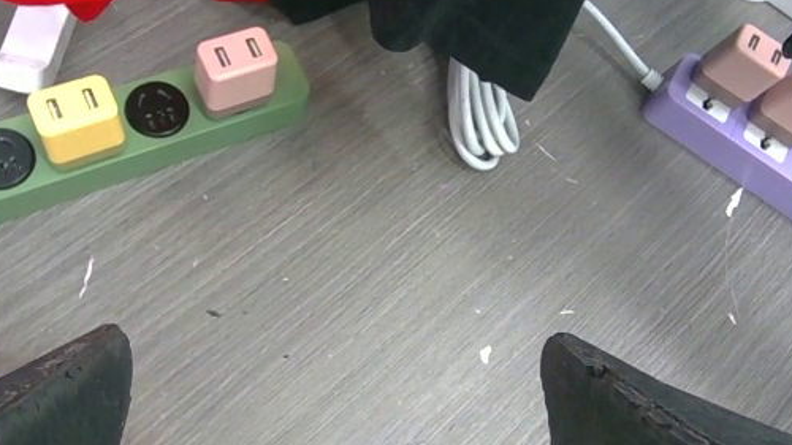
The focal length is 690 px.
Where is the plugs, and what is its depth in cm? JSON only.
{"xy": [767, 75], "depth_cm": 44.5}
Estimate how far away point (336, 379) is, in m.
0.400
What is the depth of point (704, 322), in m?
0.461
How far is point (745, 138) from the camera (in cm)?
47.8
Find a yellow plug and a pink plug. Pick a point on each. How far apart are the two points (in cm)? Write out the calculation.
Yellow plug: at (75, 119), depth ≈ 33.5 cm
Pink plug: at (236, 70), depth ≈ 35.9 cm
Gap in the image plane ≈ 8.2 cm
Depth gap = 35.9 - 33.5 = 2.4 cm
Distance = sqrt(gap in the image plane^2 + depth gap^2) = sqrt(8.2^2 + 2.4^2) = 8.5 cm
